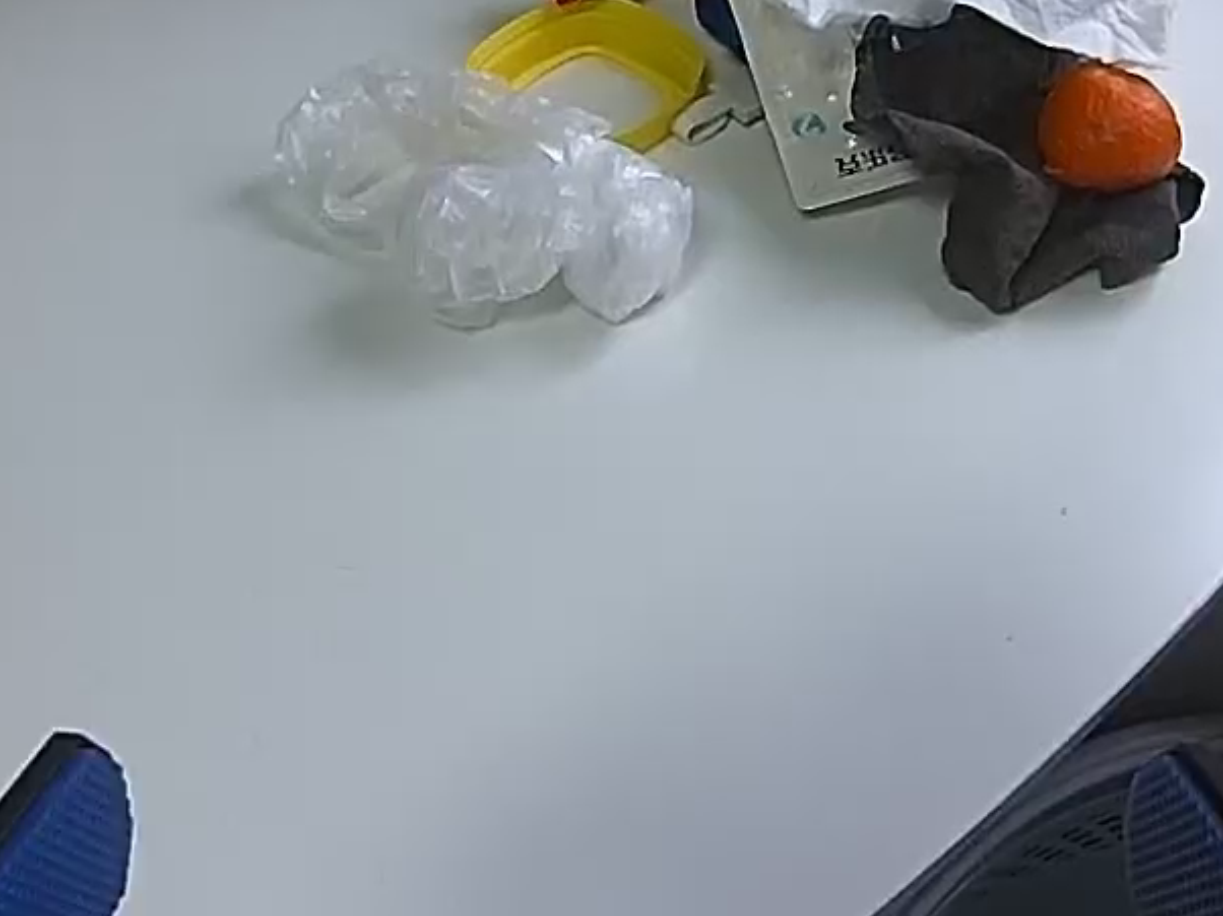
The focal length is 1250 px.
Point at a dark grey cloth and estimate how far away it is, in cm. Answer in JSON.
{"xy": [951, 96], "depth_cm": 35.7}
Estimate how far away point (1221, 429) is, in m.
0.326
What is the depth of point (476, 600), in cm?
31.1
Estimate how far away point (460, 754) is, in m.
0.287
